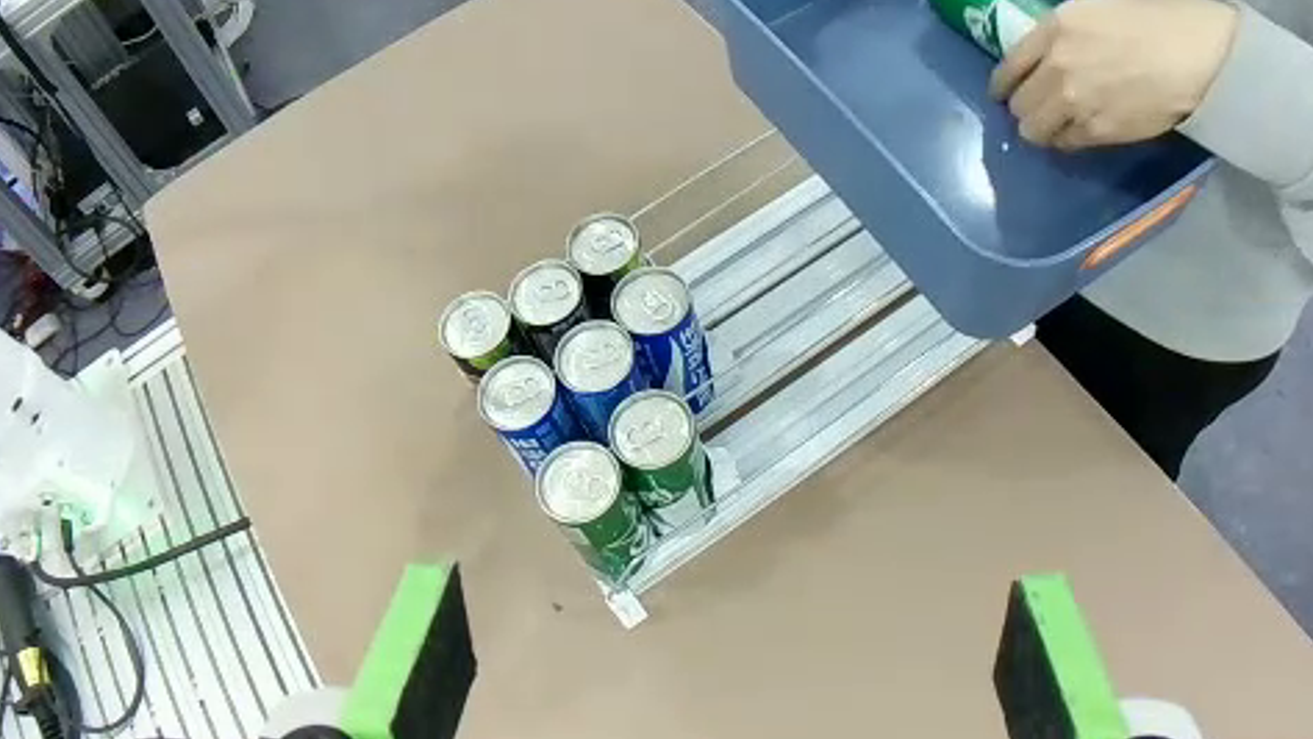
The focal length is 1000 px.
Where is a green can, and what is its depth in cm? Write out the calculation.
Location: (653, 437)
Edge pixels: (625, 475), (700, 447)
Size in the image = sqrt((700 - 625)^2 + (475 - 447)^2) = 80 px
Physical size: about 4.9 cm
Distance from the camera = focal length * physical size / size in the image = 1000 * 4.9 / 80 = 61.2 cm
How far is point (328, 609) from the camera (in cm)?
70.4
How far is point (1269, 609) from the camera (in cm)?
61.7
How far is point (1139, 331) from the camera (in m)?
0.770
